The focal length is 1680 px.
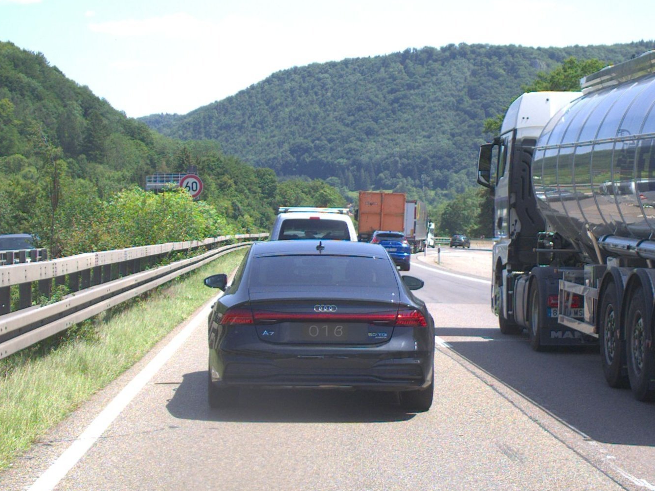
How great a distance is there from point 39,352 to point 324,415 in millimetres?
4232

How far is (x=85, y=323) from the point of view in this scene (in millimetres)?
17630

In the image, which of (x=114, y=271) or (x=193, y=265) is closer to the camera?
(x=114, y=271)

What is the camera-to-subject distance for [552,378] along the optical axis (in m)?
17.1

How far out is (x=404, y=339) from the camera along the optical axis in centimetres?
1289

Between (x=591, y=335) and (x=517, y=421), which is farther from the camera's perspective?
(x=591, y=335)

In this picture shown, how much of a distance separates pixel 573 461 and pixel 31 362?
6022 millimetres

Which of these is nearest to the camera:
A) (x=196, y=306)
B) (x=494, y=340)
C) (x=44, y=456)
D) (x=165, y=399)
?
(x=44, y=456)

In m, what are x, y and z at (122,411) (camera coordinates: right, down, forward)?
(-1.66, 1.33, 13.49)

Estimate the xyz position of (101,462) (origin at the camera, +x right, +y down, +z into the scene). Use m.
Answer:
(-1.45, 1.38, 10.72)

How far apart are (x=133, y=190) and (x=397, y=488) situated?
32455mm

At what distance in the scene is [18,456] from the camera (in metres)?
10.7

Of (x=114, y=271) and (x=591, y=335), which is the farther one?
(x=114, y=271)

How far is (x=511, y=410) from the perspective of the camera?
1400 cm

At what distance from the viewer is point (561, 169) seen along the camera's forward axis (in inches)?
842

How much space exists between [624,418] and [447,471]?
3.45 metres

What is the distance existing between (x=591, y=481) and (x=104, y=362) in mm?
7369

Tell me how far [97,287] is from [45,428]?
31.1 ft

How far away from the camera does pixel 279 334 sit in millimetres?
12870

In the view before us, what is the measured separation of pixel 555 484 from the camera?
1003 cm

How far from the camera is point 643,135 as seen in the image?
16156mm

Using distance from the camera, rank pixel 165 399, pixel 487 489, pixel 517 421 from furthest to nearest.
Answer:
pixel 165 399 > pixel 517 421 > pixel 487 489

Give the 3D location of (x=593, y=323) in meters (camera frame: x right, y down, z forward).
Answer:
(2.90, 0.85, 18.33)
